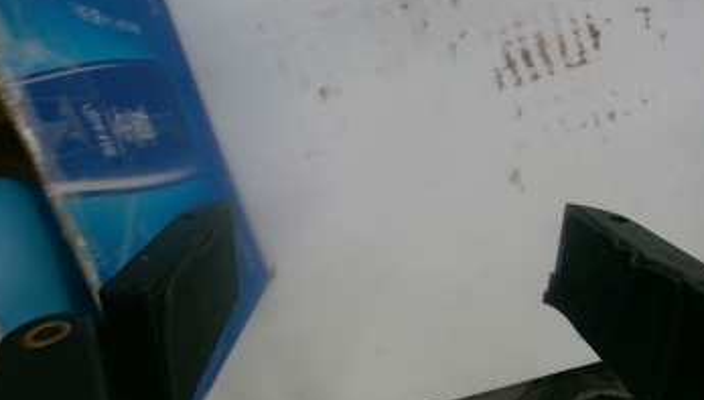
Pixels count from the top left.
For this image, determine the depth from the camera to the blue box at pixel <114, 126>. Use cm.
18.2 centimeters

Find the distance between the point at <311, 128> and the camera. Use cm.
29.9 centimeters

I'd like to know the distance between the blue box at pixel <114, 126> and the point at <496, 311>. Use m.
0.279 meters

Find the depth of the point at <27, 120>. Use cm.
13.5 centimeters

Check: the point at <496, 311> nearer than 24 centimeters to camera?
no

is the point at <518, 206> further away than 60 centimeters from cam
no

